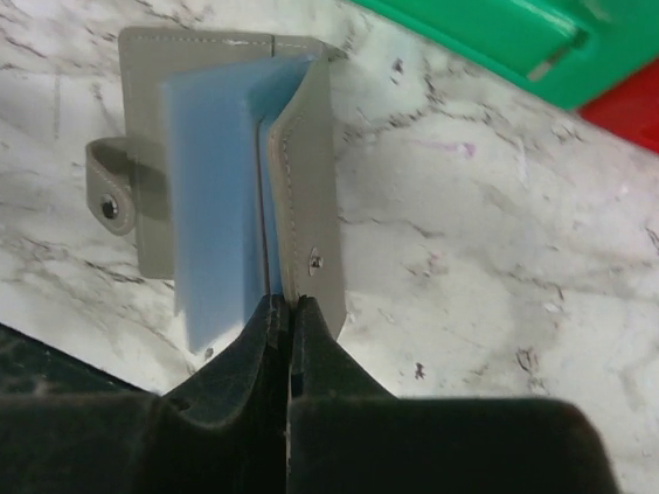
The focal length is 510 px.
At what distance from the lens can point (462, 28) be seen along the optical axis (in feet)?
0.445

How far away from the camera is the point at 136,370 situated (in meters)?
0.271

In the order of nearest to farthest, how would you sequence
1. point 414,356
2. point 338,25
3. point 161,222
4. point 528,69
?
1. point 528,69
2. point 338,25
3. point 161,222
4. point 414,356

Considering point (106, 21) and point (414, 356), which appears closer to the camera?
point (106, 21)

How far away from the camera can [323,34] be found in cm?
17.7

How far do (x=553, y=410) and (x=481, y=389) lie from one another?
0.217 m

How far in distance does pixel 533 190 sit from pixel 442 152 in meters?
0.037

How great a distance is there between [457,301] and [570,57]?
0.114 meters

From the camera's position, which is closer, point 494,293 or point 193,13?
point 193,13

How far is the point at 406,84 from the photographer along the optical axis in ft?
0.590

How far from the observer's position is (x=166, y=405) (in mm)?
38

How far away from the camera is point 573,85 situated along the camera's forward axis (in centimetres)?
13.6

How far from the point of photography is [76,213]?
0.229 m

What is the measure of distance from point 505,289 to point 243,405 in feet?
0.535

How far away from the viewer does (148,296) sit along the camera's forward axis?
9.63 inches

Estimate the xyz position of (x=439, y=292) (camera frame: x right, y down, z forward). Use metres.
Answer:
(0.046, 0.019, 0.216)

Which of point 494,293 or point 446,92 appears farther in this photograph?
point 494,293

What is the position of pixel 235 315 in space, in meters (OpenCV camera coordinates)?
(-0.030, 0.022, 0.162)

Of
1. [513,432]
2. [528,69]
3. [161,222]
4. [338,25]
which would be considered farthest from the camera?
[161,222]

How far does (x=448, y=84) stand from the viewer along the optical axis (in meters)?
0.178

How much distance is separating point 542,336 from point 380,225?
0.278ft

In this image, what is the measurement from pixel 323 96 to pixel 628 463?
0.724ft

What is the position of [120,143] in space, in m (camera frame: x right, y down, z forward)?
(-0.083, -0.042, 0.198)
